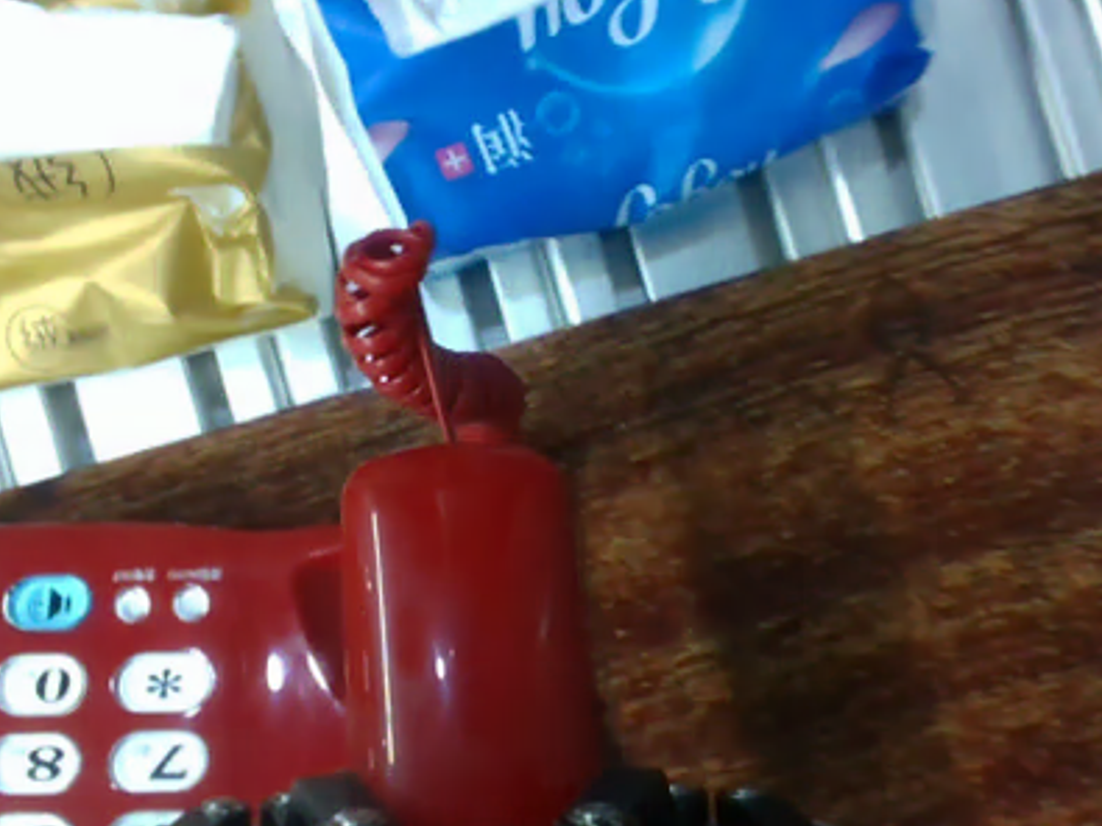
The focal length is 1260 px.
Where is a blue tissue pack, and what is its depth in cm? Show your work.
Pixel: (631, 59)
Opposite edges: (355, 103), (885, 103)
Size in pixels = 885 - 355 = 530 px
Actual size ~ 12.9 cm
Distance = focal length * actual size / size in pixels = 1260 * 12.9 / 530 = 30.7 cm
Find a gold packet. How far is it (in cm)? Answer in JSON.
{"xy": [18, 213], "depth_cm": 30.7}
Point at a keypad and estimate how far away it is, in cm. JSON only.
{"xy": [18, 757], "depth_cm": 30.9}
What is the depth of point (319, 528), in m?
0.33
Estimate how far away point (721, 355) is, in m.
0.34
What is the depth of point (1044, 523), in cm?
33.5
